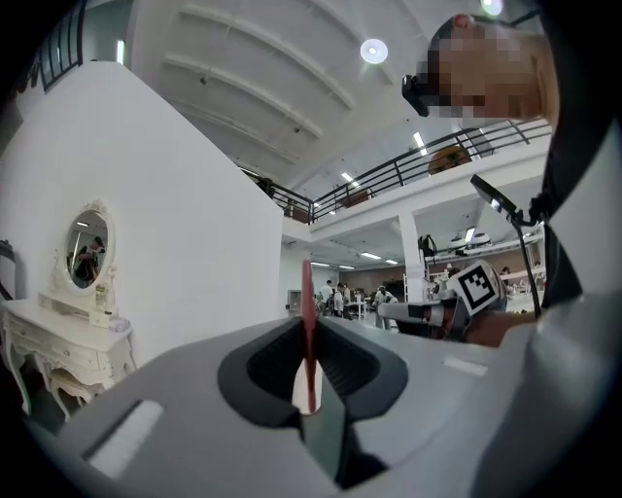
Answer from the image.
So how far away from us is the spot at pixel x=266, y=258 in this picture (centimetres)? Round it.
About 142 centimetres
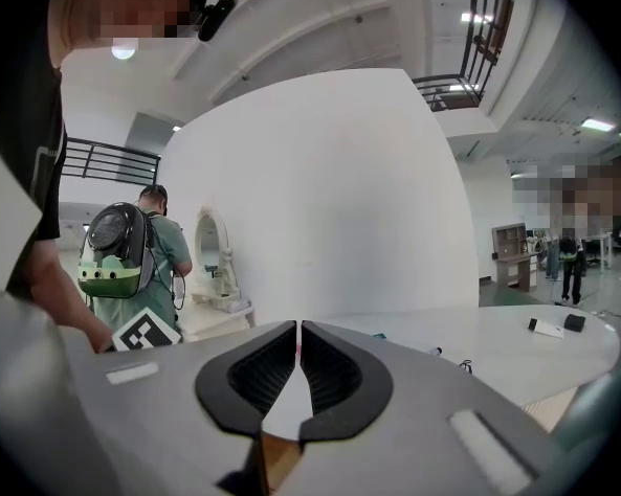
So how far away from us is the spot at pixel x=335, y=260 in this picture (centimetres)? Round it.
About 76 centimetres
